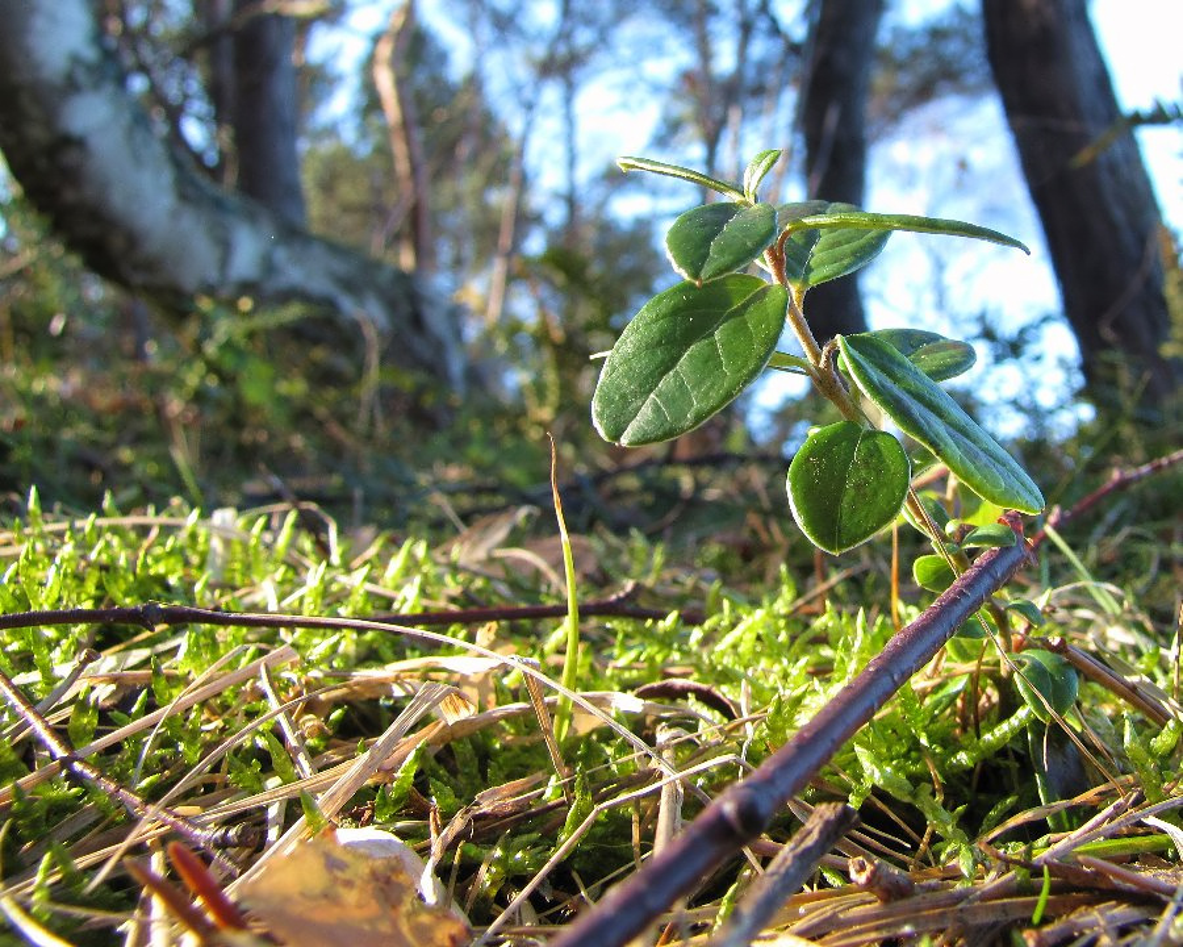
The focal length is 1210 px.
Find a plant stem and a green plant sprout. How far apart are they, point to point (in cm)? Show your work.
Plant stem: at (810, 342), depth ≈ 12.7 cm
Green plant sprout: at (844, 371), depth ≈ 12.9 cm
Difference across the image ≈ 0.5 cm
Depth difference = 12.9 - 12.7 = 0.2 cm
Total distance = √(difference across the image² + depth difference²) = √(0.5² + 0.2²) = 0.5 cm
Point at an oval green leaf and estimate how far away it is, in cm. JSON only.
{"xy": [939, 422], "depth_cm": 12.0}
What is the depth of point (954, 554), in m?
0.14
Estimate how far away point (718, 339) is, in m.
0.12
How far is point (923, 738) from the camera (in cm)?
14.7
